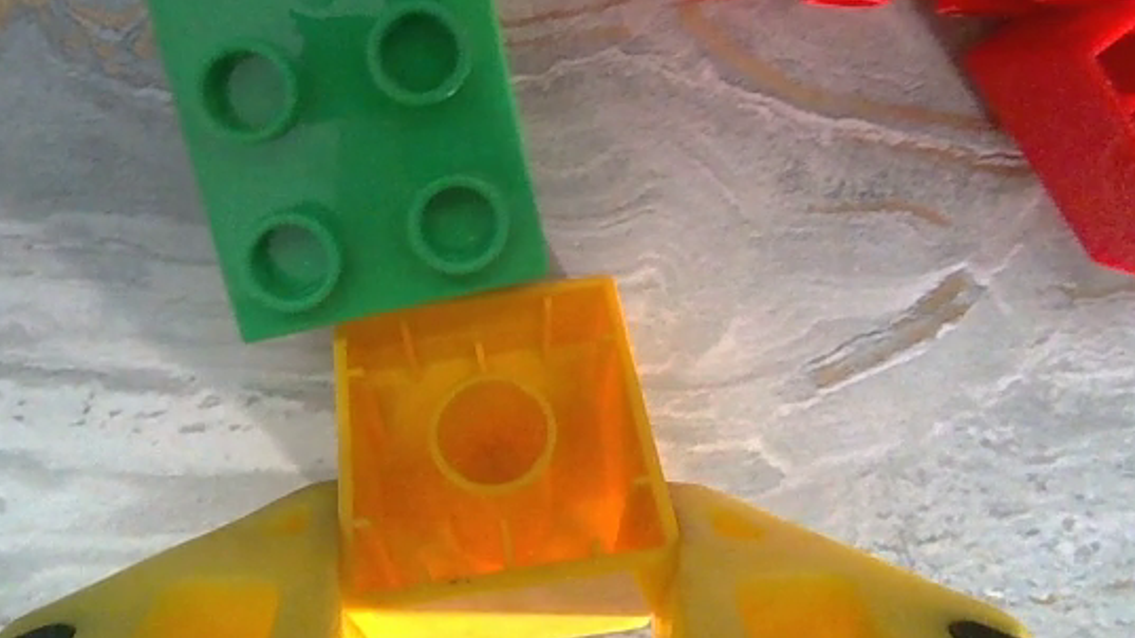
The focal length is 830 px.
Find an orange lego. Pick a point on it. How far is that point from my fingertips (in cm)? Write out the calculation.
Where the fingertips would meet: at (503, 541), depth ≈ 9.3 cm
Orange lego: at (508, 512), depth ≈ 8.4 cm
Ahead = object depth - fingertip depth = 8.4 - 9.3 = -0.9 cm
Right of the fingertips ≈ 0.0 cm
Down from the fingertips ≈ -0.6 cm
Distance = sqrt(ahead^2 + right^2 + down^2) = sqrt((-0.9)^2 + 0.0^2 + (-0.6)^2) = 1.1 cm
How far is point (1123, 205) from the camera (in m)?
0.088
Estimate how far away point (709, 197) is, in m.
0.102
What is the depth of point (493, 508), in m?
0.084
